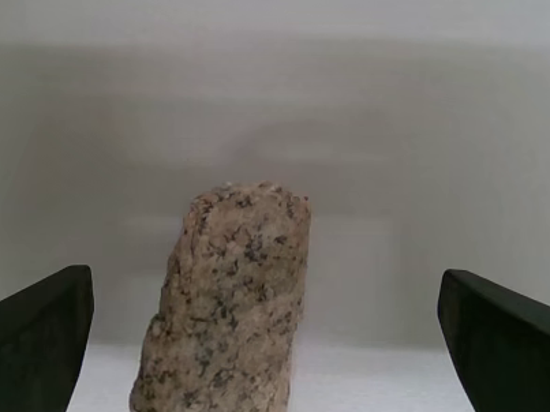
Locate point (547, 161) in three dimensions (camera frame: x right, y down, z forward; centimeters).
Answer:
(6.8, -1.1, 14.1)

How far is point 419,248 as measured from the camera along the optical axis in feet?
0.450

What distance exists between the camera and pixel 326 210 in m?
0.136

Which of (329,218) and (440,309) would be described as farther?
(329,218)

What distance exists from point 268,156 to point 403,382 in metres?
0.065

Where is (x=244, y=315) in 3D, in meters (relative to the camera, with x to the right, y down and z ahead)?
(-0.006, 0.021, 0.102)

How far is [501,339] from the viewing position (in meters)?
0.091

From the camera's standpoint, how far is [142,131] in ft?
0.440

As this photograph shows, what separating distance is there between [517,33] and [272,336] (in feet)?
0.331

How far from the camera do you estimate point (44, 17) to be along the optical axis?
0.134m

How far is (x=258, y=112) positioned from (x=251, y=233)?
4.8 centimetres

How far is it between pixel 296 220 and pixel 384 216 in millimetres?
41

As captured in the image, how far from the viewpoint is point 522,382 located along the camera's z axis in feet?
0.283

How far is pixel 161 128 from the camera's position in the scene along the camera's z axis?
13.5 cm

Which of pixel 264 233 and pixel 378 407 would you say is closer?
pixel 264 233

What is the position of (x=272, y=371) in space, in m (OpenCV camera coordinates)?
(-0.001, 0.033, 0.108)

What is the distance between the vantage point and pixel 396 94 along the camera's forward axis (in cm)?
13.9

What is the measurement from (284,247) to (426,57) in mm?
70

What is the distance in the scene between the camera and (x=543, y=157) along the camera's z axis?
141 millimetres

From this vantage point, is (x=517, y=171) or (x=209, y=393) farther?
(x=517, y=171)

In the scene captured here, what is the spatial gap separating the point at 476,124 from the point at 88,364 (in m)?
0.116
